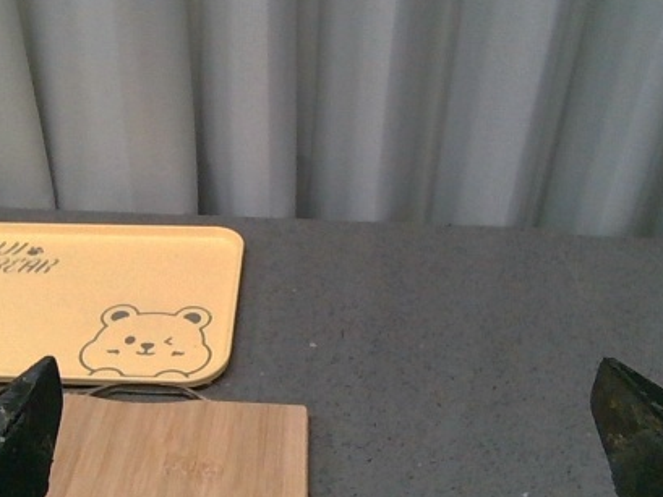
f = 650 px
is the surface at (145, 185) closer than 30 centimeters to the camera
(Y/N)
N
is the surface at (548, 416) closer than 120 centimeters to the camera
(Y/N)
Y
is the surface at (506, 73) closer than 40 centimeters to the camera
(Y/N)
N
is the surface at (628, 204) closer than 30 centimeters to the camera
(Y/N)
N
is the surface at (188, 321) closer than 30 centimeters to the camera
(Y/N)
N
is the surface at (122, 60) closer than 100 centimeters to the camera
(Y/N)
Y
